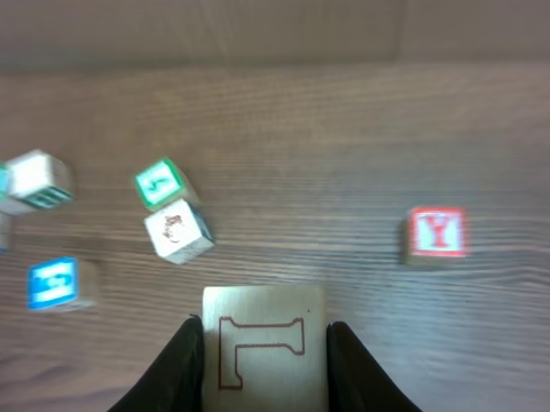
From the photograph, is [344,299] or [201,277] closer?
[344,299]

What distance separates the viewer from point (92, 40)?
0.33 meters

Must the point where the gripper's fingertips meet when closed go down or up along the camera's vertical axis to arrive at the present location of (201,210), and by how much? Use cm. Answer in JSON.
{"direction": "up", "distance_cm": 3.1}

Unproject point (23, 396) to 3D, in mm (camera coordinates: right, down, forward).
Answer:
(-179, 135, 264)

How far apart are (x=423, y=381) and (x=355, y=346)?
0.584 ft

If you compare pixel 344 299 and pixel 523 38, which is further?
pixel 523 38

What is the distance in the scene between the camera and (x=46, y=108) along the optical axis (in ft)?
1.15

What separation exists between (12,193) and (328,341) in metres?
0.30

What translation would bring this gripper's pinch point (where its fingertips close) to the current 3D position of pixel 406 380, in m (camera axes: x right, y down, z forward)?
(0.079, 0.072, 0.129)

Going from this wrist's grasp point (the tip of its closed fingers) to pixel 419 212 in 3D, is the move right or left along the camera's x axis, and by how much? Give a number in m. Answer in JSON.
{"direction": "right", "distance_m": 0.087}

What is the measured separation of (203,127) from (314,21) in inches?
4.76

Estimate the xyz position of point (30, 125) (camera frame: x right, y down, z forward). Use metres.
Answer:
(-0.229, -0.076, 0.348)

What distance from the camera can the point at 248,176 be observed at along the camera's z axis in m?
0.29

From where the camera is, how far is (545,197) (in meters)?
0.24

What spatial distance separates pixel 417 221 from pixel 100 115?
285 millimetres

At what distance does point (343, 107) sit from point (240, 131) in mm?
85

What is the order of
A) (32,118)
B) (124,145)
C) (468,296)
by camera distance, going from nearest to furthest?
(468,296) < (124,145) < (32,118)

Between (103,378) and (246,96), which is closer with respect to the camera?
(103,378)

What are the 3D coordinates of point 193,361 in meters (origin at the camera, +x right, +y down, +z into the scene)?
(-0.016, 0.031, 0.075)

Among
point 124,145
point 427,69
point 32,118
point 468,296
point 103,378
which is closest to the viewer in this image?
point 468,296

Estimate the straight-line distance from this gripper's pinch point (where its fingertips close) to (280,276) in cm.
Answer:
16.4

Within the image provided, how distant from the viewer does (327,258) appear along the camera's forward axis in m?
0.26

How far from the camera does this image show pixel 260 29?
0.29 m

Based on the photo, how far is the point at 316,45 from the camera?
0.30m

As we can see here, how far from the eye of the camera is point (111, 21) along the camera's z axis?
0.30 m

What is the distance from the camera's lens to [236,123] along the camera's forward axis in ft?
1.01

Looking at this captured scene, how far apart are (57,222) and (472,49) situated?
360 mm
